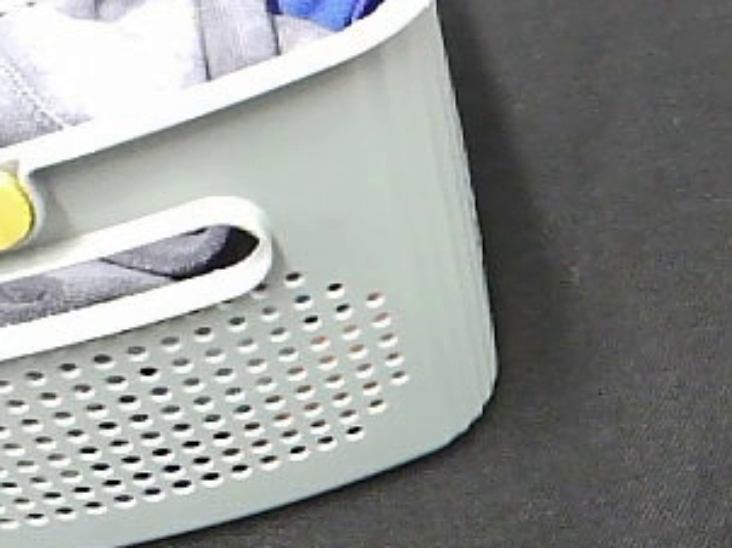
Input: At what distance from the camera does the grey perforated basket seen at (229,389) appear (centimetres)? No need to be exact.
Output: about 38 centimetres
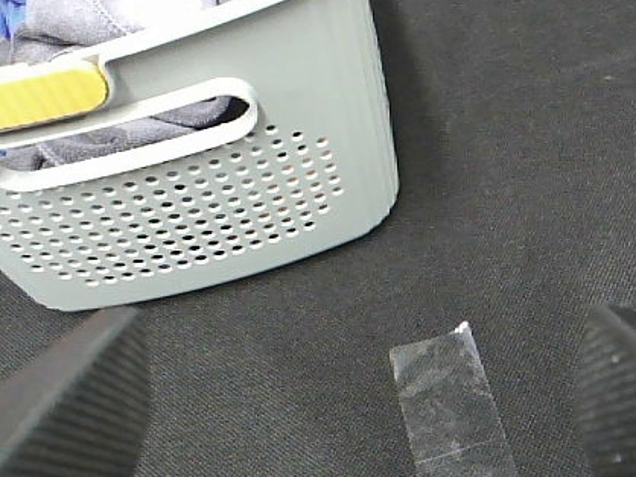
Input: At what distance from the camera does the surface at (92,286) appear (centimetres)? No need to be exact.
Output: about 43 centimetres
